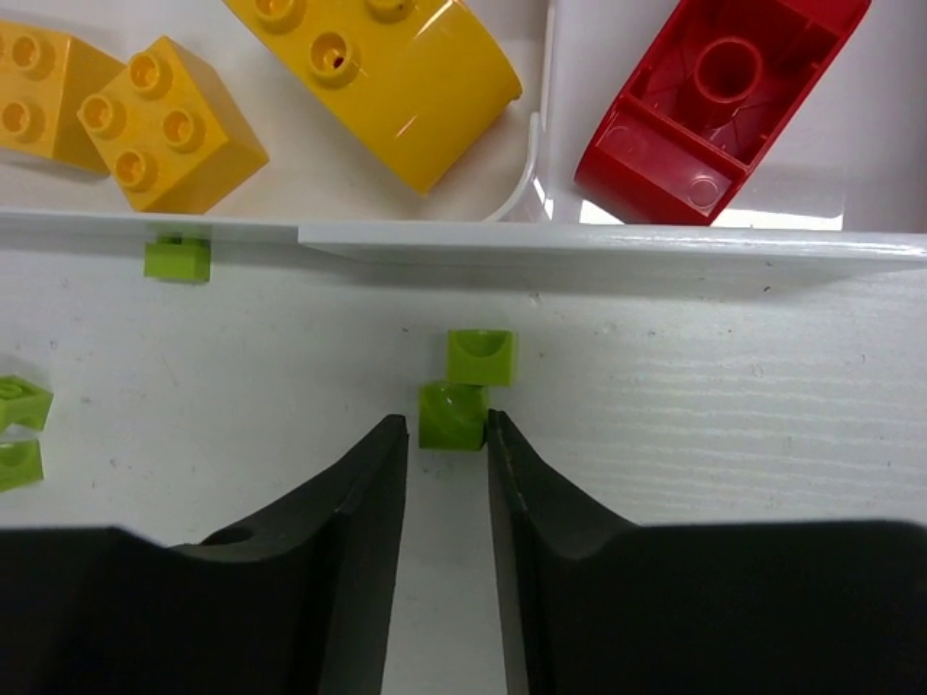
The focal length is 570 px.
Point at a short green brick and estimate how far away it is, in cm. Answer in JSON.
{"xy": [481, 355], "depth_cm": 13.7}
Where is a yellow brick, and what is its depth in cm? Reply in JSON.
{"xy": [165, 123], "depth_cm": 13.4}
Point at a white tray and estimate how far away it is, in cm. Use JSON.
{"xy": [842, 180], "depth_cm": 13.1}
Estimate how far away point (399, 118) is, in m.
0.111
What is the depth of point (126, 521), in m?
0.176
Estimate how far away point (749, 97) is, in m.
0.117
